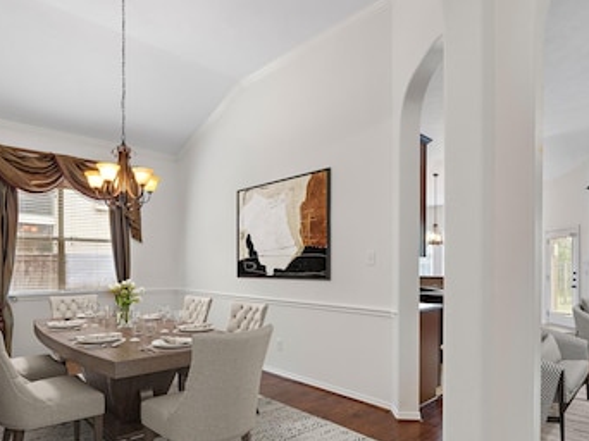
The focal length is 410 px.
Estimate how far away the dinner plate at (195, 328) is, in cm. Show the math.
Edges: (176, 329), (213, 328)
Actual span ≈ 28.8 cm
Span in the image = √((213 − 176)² + (329 − 328)²) = 37 px
Depth = focal length × actual span ÷ span in the image = 410 × 28.8 ÷ 37 = 319.1 cm
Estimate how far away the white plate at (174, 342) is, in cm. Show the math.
Edges: (151, 342), (191, 342)
Actual span ≈ 25.7 cm
Span in the image = 191 − 151 = 40 px
Depth = focal length × actual span ÷ span in the image = 410 × 25.7 ÷ 40 = 263.4 cm
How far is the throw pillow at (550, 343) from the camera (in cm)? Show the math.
Edges: (545, 327), (546, 362)
Actual span ≈ 26.2 cm
Span in the image = √((546 − 545)² + (362 − 327)²) = 35 px
Depth = focal length × actual span ÷ span in the image = 410 × 26.2 ÷ 35 = 306.9 cm
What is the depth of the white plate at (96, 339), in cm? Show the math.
Edges: (75, 341), (123, 337)
Actual span ≈ 32.2 cm
Span in the image = √((123 − 75)² + (341 − 337)²) = 48 px
Depth = focal length × actual span ÷ span in the image = 410 × 32.2 ÷ 48 = 275.0 cm
